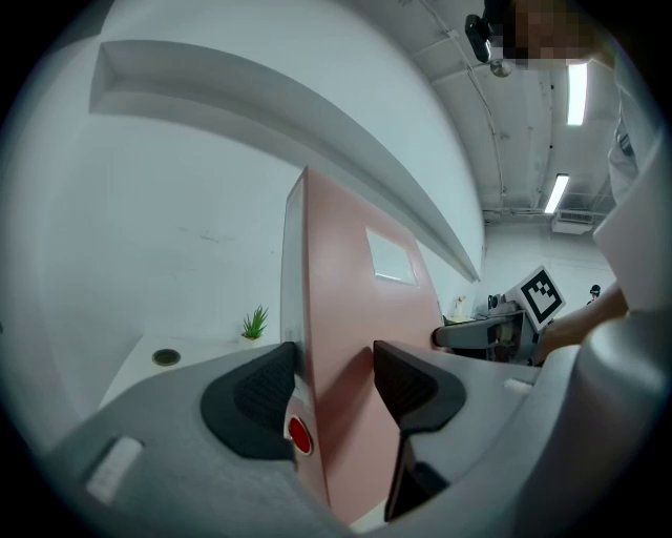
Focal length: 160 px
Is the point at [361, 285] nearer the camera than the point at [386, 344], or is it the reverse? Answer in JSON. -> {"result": "point at [386, 344]"}
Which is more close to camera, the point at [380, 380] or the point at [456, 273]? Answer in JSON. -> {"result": "point at [380, 380]"}
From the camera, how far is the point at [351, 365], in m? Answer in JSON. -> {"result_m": 0.092}
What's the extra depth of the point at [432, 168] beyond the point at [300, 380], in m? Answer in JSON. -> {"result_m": 0.669}
